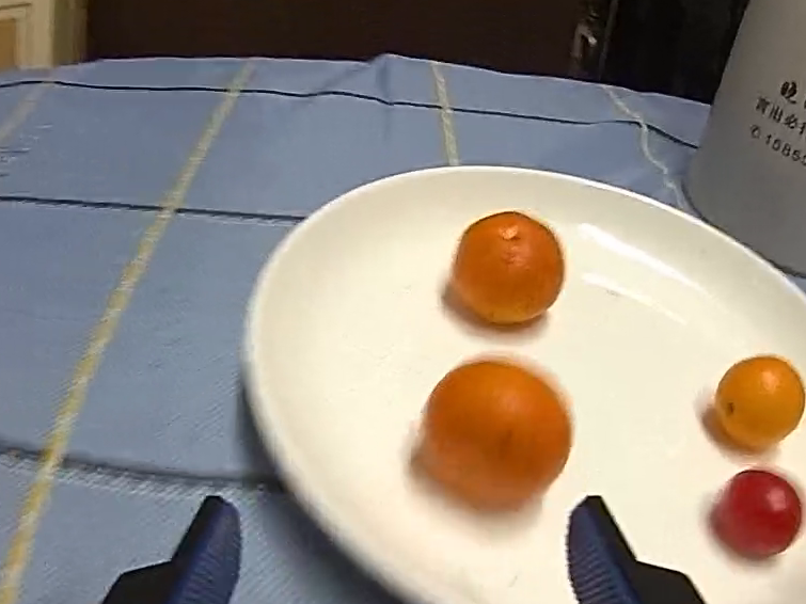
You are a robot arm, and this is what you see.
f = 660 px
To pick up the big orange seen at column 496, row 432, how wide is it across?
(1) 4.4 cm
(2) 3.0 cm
(1)

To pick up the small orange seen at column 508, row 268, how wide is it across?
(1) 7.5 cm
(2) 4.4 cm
(2)

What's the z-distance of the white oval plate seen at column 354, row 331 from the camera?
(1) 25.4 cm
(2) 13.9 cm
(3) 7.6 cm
(1)

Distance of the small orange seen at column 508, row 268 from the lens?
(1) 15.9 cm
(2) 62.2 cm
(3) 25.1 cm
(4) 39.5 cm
(3)

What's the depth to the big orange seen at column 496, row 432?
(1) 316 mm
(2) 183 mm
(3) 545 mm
(2)

